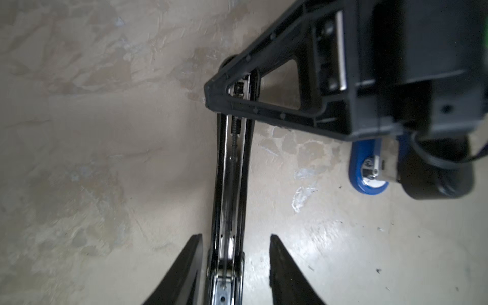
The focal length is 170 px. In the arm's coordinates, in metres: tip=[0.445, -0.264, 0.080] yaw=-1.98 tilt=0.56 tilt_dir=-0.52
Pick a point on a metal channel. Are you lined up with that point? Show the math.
Metal channel: at (232, 171)
Spot straight below the gripper: (229, 222)
Offset right in the picture ≈ 0.002 m
Offset up in the picture ≈ 0.037 m
Picture right, in the arm's axes = (cos(yaw), sin(yaw)) = (cos(-1.98), sin(-1.98)) = (-0.398, -0.917)
Picture up, in the arm's axes = (-sin(yaw), cos(yaw)) = (0.917, -0.398)
Move = offset right · picture right + offset up · picture up = 0.002 · (-0.398, -0.917) + 0.037 · (0.917, -0.398) = (0.033, -0.017) m
Goal = tip + move = (0.445, -0.264) + (0.033, -0.017) = (0.478, -0.281) m
Distance to move = √(0.033² + (-0.017)²) = 0.037 m
Lined up (within 0.02 m)? 0.037 ≥ 0.02, so no
